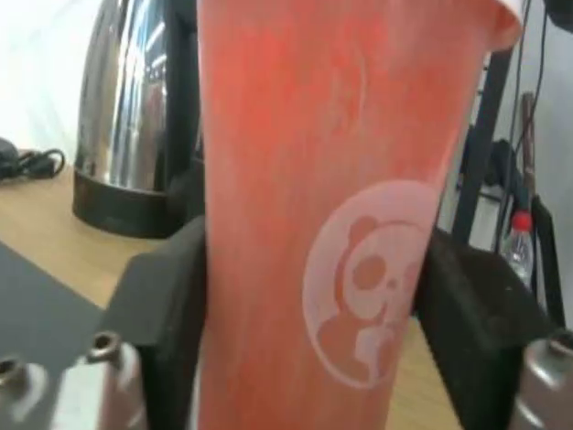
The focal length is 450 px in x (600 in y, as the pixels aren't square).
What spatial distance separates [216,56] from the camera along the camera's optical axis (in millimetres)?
93

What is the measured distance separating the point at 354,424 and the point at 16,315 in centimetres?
30.7

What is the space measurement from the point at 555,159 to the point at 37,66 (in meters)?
2.32

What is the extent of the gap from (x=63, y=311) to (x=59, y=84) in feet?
1.82

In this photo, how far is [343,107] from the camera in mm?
83

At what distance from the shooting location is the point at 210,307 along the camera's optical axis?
108mm

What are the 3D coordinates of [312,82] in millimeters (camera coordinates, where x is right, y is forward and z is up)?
(5, 82, 18)

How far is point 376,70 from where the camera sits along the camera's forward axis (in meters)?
0.08

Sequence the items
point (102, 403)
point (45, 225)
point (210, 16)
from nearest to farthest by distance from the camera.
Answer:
point (102, 403) → point (210, 16) → point (45, 225)

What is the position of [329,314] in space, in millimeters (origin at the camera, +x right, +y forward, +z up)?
(9, 94, -16)

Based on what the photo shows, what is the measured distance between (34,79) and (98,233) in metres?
0.44

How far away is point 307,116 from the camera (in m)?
0.08

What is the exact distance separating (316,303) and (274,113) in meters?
0.03

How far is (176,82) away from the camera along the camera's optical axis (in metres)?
0.51

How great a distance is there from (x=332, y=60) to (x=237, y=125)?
0.073ft

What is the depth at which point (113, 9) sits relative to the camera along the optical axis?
0.51m

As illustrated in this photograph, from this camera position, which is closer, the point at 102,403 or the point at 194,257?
the point at 102,403

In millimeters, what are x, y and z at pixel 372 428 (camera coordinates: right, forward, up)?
(22, 110, -40)

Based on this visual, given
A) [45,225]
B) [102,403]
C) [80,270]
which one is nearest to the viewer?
[102,403]

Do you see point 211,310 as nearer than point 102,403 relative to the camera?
No

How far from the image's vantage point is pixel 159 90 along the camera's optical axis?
1.651 feet

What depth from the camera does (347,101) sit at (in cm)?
8.2

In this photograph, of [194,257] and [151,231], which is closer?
[194,257]
